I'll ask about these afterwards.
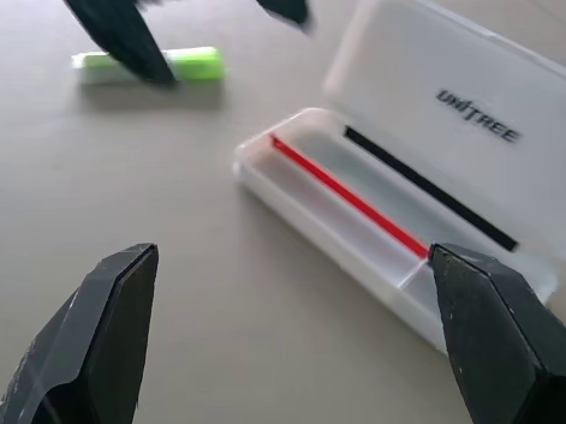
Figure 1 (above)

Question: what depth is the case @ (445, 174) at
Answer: 308 millimetres

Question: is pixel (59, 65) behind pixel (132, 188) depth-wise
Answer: yes

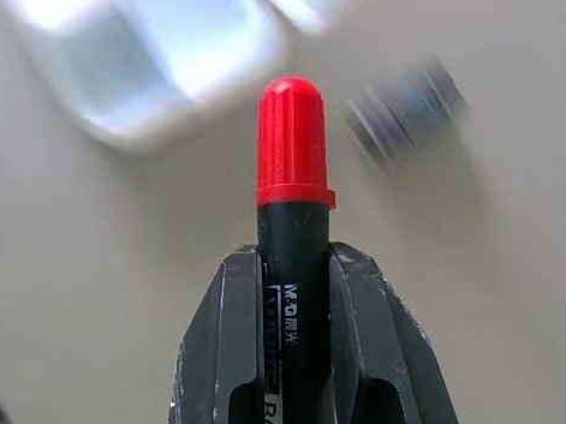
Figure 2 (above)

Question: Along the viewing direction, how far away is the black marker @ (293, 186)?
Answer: 119 millimetres

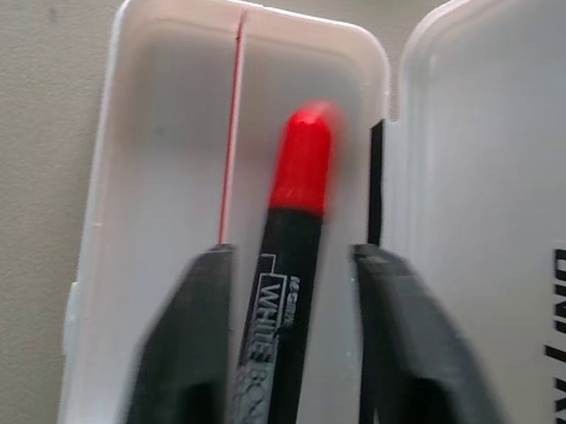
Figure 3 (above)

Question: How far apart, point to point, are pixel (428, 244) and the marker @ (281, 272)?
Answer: 42 millimetres

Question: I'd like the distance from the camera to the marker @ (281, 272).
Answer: 132 millimetres

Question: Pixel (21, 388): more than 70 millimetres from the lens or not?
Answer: yes

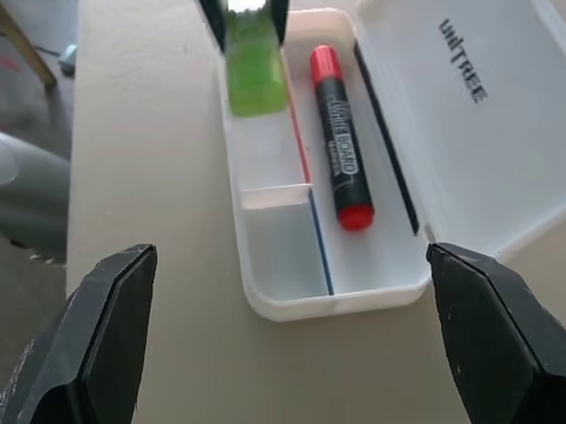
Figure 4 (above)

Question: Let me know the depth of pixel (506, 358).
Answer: 88 millimetres

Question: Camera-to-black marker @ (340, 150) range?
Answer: 248 millimetres

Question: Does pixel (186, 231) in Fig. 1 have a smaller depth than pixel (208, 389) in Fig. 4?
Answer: no

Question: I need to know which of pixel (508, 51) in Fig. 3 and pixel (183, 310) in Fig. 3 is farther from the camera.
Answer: pixel (508, 51) in Fig. 3

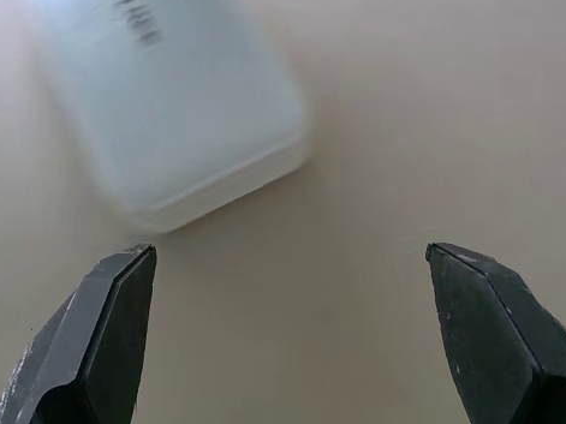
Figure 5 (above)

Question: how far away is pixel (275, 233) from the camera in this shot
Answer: 201 millimetres

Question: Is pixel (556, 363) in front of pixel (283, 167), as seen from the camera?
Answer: yes

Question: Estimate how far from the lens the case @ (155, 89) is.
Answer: 206 millimetres

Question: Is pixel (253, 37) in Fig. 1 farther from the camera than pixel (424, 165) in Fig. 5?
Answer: yes

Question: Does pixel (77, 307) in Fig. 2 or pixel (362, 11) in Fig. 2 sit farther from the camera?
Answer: pixel (362, 11) in Fig. 2

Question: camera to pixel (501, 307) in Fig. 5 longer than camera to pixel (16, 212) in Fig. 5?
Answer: no

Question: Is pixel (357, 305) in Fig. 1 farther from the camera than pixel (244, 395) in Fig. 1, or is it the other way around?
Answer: pixel (357, 305) in Fig. 1

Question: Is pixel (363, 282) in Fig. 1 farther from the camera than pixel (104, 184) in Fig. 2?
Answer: yes

